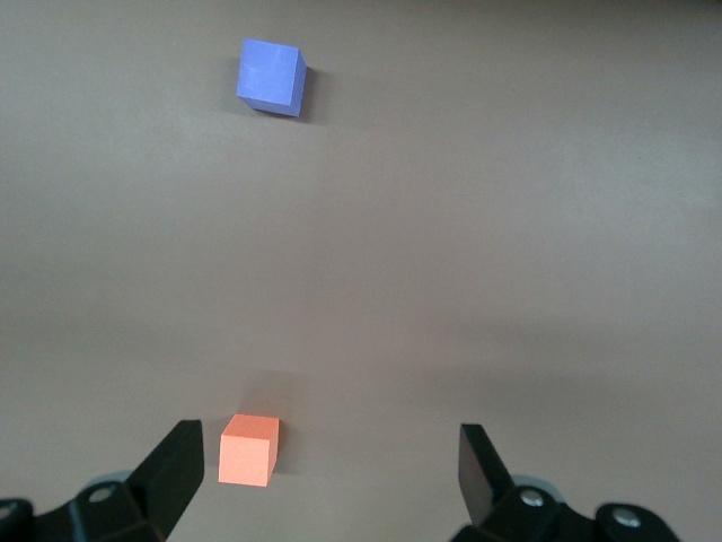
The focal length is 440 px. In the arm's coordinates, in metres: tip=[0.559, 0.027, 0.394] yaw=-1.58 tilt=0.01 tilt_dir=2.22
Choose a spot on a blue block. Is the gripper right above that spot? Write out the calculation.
Blue block: at (272, 78)
Going straight down, the gripper lands at: (356, 280)
Error right in the image ≈ -0.083 m
Error up in the image ≈ 0.228 m
Image right, in the arm's axes = (cos(yaw), sin(yaw)) = (cos(-1.58), sin(-1.58)) = (-0.009, -1.000)
Image up, in the arm's axes = (-sin(yaw), cos(yaw)) = (1.000, -0.009)
Move = error right × image right + error up × image up = -0.083 × (-0.009, -1.000) + 0.228 × (1.000, -0.009) = (0.229, 0.081) m
Target = tip + move = (0.559, 0.027) + (0.229, 0.081) = (0.788, 0.108) m
Distance to move = √(0.229² + 0.081²) = 0.243 m
Lined up (within 0.02 m)? 0.243 ≥ 0.02, so no
